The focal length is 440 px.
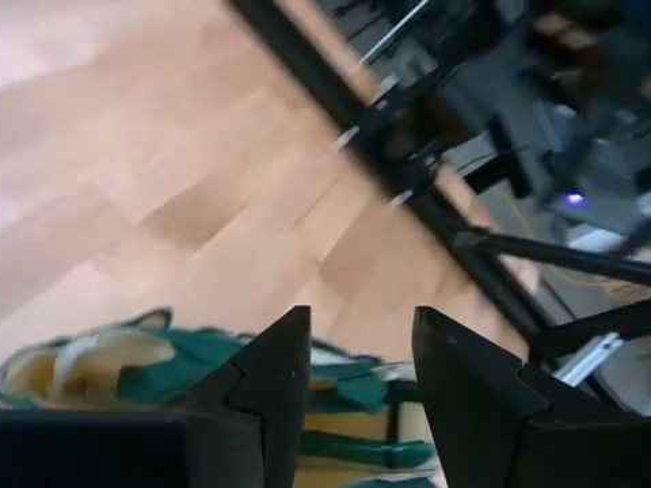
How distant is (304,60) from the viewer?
23.29 inches

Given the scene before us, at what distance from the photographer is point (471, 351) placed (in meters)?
0.079

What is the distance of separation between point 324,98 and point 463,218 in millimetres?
261

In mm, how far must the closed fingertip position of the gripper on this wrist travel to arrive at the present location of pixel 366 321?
369

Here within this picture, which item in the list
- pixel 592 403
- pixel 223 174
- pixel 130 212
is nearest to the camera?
pixel 592 403

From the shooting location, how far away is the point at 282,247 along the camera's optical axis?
0.443m

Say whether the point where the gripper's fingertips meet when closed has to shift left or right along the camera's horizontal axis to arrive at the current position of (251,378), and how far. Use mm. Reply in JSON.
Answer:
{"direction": "left", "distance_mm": 20}

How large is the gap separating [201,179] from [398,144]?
10.65 inches

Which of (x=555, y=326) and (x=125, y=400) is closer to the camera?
(x=125, y=400)

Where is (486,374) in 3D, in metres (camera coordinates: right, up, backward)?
(0.026, -0.021, -0.070)

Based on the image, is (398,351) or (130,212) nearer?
(130,212)

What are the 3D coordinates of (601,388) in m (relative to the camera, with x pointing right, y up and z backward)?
(0.439, -0.230, -0.695)

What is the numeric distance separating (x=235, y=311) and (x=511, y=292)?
1.499 ft

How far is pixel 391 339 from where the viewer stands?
48.4 cm

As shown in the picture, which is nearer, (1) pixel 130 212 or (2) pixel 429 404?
(2) pixel 429 404

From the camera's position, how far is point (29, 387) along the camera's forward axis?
0.162 metres

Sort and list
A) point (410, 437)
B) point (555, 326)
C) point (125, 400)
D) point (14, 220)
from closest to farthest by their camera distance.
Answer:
point (125, 400) → point (410, 437) → point (14, 220) → point (555, 326)

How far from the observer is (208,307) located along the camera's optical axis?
1.197ft

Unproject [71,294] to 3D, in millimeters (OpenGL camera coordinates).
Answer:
(-179, -36, -304)

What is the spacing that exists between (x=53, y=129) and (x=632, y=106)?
0.391m

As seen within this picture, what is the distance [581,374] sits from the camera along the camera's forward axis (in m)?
0.583

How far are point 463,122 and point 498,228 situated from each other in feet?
0.990

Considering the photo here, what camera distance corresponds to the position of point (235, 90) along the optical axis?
502mm

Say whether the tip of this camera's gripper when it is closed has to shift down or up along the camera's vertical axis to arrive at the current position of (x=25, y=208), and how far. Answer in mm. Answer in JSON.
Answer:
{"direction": "up", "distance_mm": 46}

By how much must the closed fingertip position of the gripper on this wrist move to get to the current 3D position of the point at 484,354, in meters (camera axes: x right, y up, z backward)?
(0.020, 0.000, 0.031)

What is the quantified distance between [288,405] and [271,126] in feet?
1.555

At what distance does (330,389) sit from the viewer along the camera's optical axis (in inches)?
8.93
